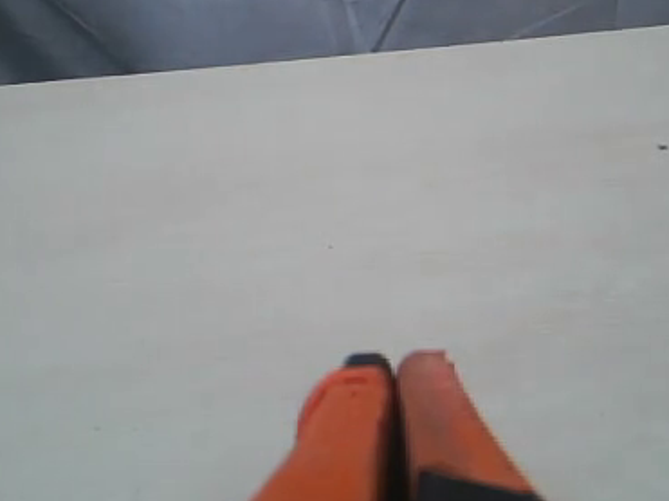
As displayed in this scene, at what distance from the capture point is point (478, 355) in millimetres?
394

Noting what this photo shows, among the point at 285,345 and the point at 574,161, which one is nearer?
the point at 285,345

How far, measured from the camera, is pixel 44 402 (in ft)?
1.29

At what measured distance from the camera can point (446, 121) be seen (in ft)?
1.91

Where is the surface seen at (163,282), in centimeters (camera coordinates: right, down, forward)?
(-8.6, 1.5, 45.6)

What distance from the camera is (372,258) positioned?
46.0 centimetres

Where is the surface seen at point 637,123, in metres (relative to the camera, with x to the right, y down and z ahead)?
(0.198, -0.083, 0.565)

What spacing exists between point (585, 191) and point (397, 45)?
0.39m

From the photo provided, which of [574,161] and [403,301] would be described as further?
[574,161]

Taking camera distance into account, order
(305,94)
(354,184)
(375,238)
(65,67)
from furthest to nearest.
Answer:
(65,67) → (305,94) → (354,184) → (375,238)

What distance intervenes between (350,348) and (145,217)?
0.17 meters

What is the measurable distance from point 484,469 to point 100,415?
0.32 metres

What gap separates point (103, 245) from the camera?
488 mm

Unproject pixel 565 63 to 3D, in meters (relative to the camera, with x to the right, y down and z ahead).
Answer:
(0.173, -0.140, 0.650)

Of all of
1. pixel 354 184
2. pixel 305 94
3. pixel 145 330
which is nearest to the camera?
pixel 145 330

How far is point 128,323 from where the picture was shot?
432 millimetres

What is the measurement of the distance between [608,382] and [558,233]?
0.11 meters

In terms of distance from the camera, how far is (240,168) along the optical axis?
1.796 feet

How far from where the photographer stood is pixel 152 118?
61.5 centimetres

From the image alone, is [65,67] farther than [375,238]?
Yes

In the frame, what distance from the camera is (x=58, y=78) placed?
0.93m

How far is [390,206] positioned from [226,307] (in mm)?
117

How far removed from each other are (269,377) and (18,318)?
0.441 ft
